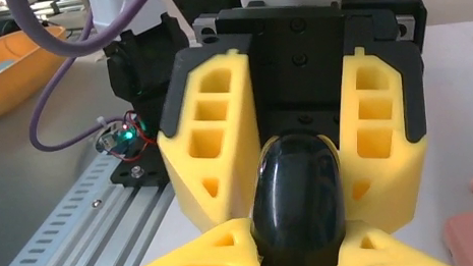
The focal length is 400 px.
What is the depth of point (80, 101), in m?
0.64
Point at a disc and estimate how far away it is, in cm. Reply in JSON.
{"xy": [298, 235], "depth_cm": 7.6}
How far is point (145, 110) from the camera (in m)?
0.47
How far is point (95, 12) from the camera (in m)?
0.41
